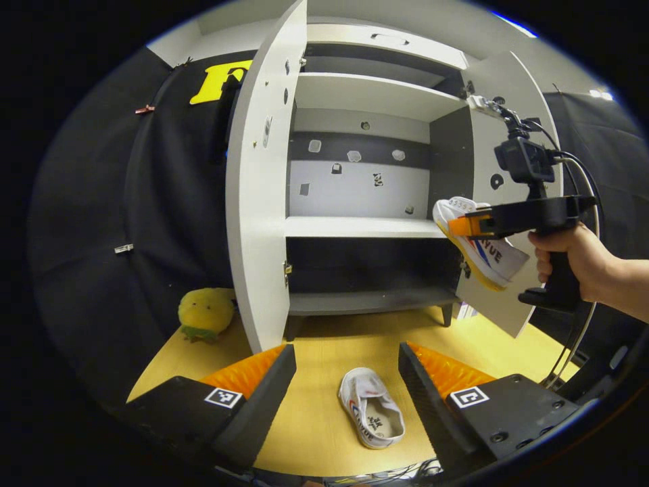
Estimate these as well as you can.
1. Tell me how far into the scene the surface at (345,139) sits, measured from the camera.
The camera is 646 mm from the surface at (345,139).
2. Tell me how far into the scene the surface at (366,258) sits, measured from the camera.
The camera is 729 mm from the surface at (366,258).
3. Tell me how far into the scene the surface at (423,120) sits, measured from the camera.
The camera is 597 mm from the surface at (423,120).
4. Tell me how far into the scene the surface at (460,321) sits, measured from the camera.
The camera is 540 mm from the surface at (460,321).
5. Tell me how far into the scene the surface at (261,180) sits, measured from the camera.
The camera is 253 mm from the surface at (261,180).
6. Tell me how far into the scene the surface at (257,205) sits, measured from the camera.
The camera is 245 mm from the surface at (257,205).
